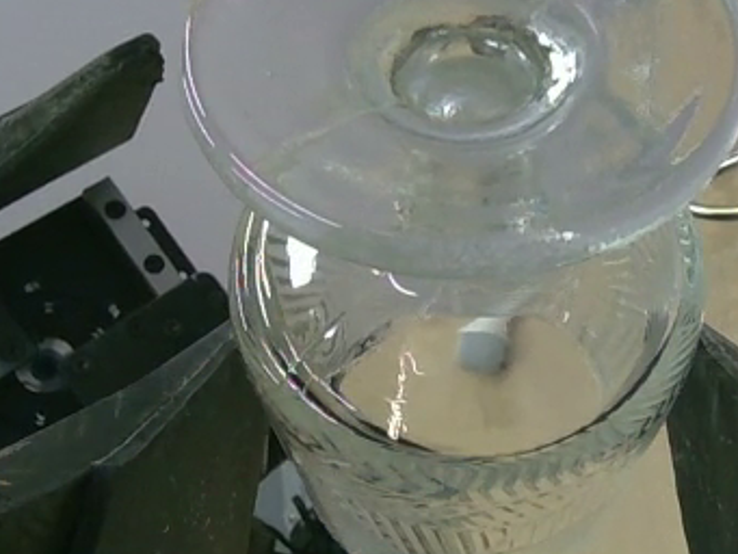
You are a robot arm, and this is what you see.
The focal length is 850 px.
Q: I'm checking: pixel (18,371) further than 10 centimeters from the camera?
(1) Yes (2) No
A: 1
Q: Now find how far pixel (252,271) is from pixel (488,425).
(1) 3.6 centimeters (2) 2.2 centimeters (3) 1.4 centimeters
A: 1
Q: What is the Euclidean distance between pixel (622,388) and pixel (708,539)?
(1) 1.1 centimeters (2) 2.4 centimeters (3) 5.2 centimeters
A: 2
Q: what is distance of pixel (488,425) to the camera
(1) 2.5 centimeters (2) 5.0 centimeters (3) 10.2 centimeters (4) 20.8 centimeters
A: 3
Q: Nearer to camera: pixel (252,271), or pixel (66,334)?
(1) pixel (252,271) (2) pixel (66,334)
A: 1
